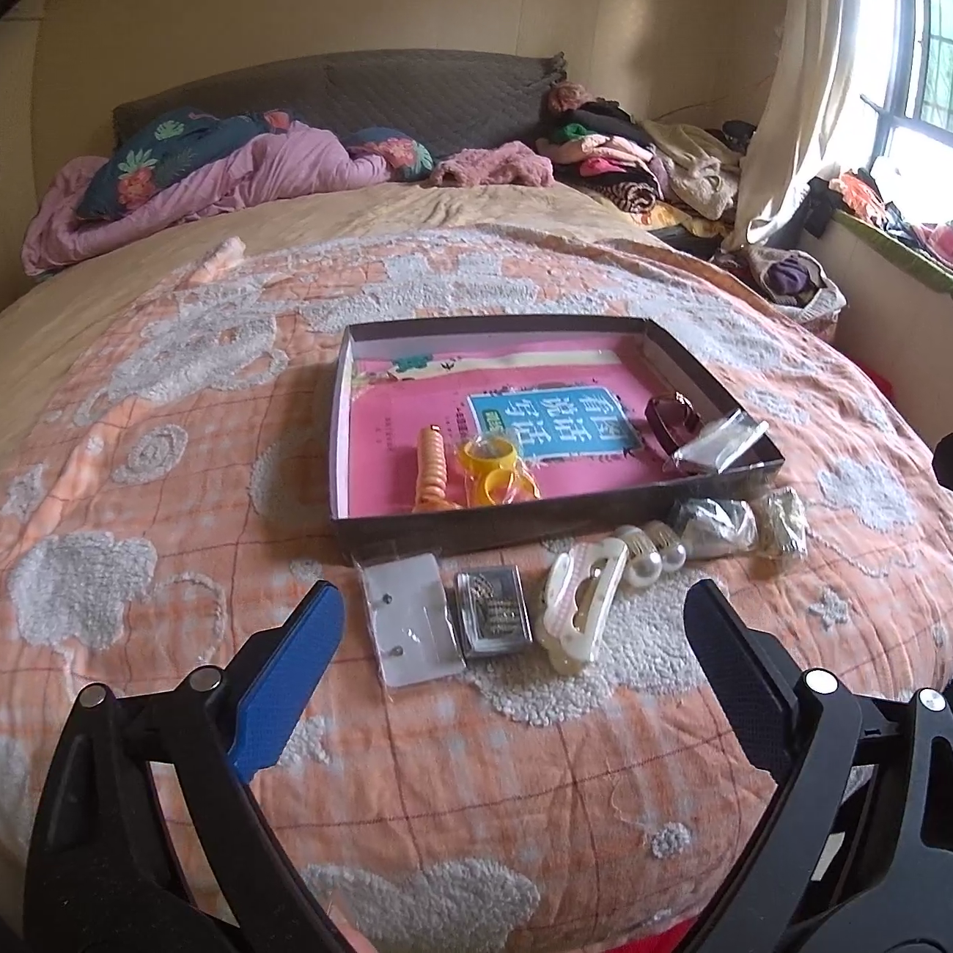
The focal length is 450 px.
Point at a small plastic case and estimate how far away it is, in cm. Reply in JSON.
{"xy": [494, 611], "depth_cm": 21.2}
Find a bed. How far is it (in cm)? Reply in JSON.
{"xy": [145, 648], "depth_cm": 17.4}
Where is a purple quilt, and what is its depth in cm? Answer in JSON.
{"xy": [218, 182], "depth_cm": 97.6}
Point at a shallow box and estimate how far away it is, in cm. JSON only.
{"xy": [438, 531], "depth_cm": 23.2}
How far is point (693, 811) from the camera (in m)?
0.158
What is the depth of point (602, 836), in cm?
15.2
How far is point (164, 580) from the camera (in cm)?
20.2
